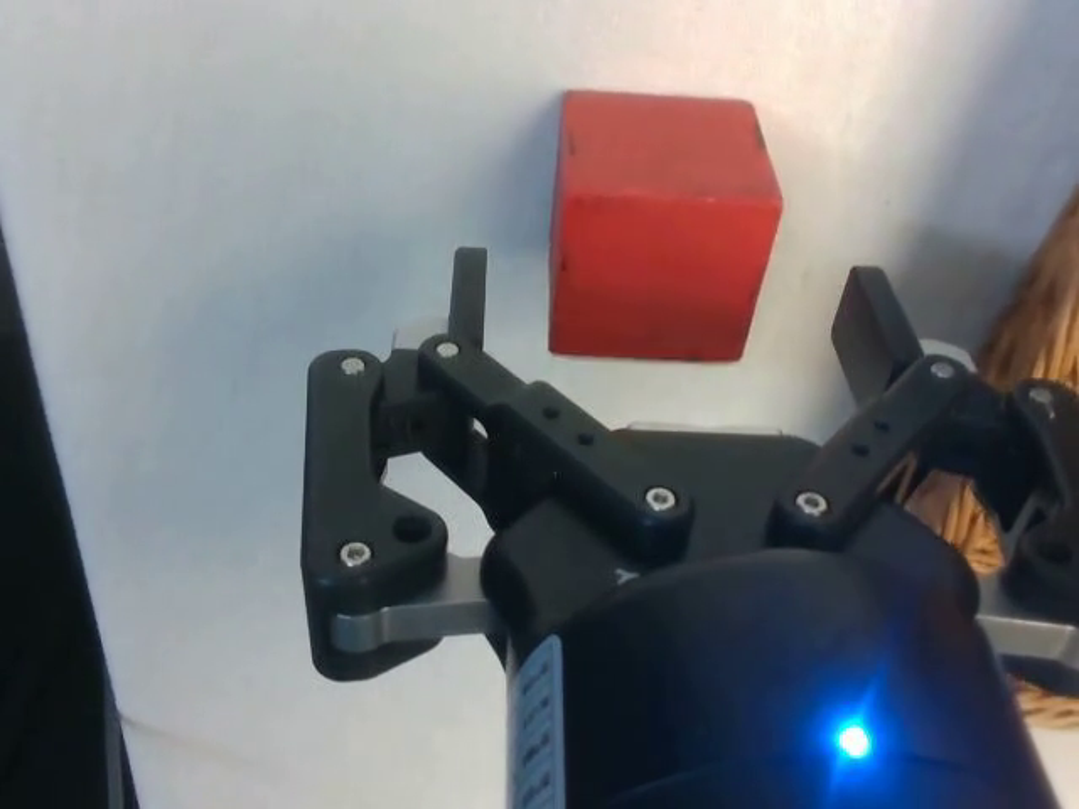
Determine whether the cube located at (661, 223) is narrower than 3.2 inches. Reply YES or NO.
YES
